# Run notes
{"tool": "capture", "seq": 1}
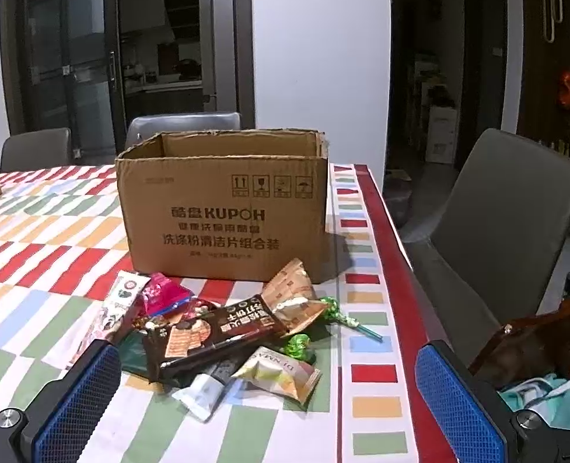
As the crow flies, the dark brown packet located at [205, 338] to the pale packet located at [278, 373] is 6.9 cm.
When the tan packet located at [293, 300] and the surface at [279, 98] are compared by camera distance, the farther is the surface at [279, 98].
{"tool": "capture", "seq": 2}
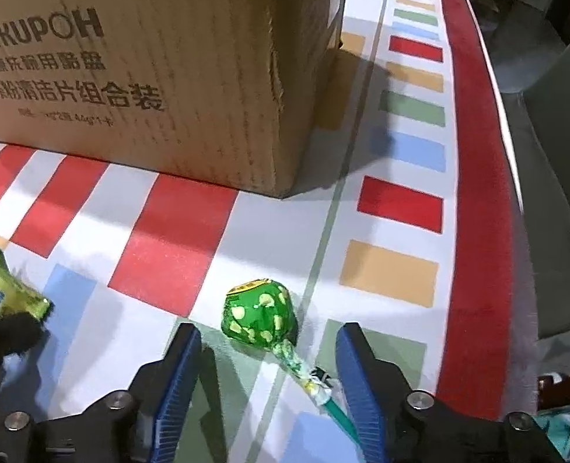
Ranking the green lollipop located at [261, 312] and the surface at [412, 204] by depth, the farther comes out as the surface at [412, 204].
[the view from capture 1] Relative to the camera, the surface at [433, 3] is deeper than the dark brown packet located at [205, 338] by 290.4 cm.
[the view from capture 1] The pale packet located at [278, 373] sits 26.5 cm from the camera.
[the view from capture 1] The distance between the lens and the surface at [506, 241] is 66.2 cm.
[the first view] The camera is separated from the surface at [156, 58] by 364.3 cm.
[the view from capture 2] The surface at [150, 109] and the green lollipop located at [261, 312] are 8.7 cm apart.
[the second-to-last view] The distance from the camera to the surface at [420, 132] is 358.2 cm.
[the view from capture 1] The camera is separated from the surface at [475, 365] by 40.9 cm.
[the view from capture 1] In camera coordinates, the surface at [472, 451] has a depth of 6.7 cm.
